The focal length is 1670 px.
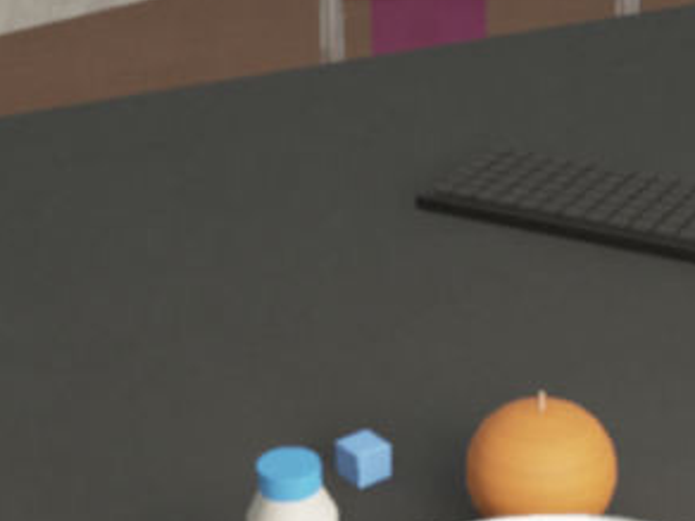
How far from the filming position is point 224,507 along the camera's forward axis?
94.4cm

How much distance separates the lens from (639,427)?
1.006 meters

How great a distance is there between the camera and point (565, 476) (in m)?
0.855

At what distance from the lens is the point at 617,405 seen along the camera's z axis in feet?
3.386

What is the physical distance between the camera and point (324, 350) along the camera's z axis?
1.118 meters

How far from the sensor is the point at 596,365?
108.3 centimetres

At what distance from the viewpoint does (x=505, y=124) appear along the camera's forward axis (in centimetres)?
151.8
